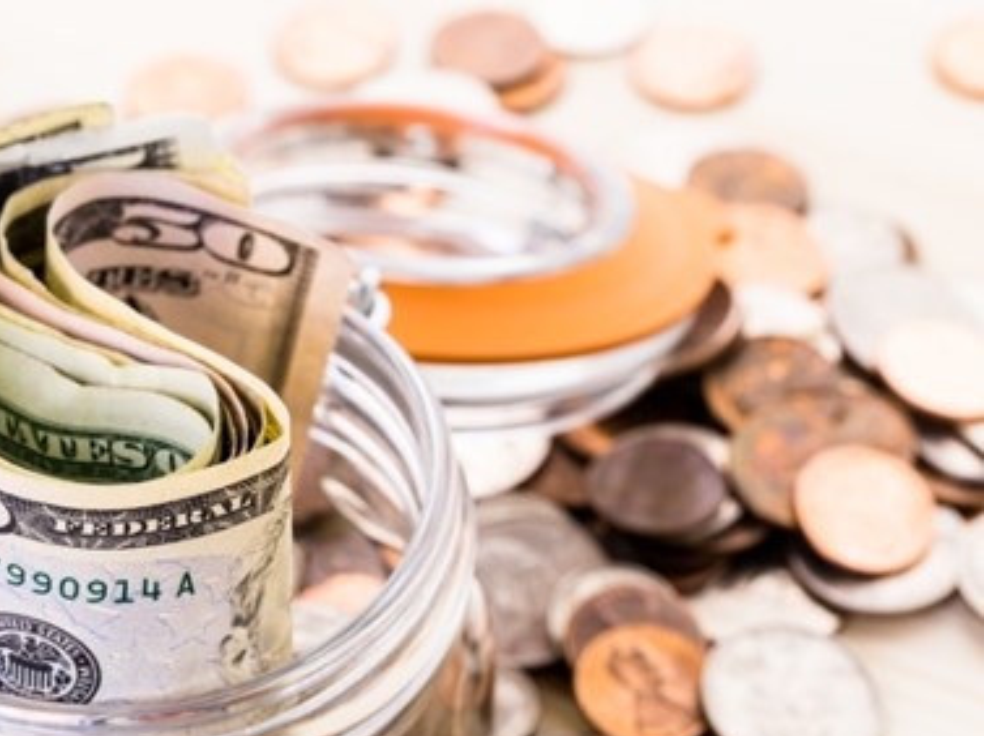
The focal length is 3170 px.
In this photo, of the point at (19, 416) and the silver coin at (792, 703), the one closer to the camera is the point at (19, 416).
The coin at (805, 439) sits 43 cm from the camera.
distance from the coin at (805, 439) to the silver coin at (792, 703) is roughly 4 cm
The camera is separated from the point at (912, 139) by 48 cm.
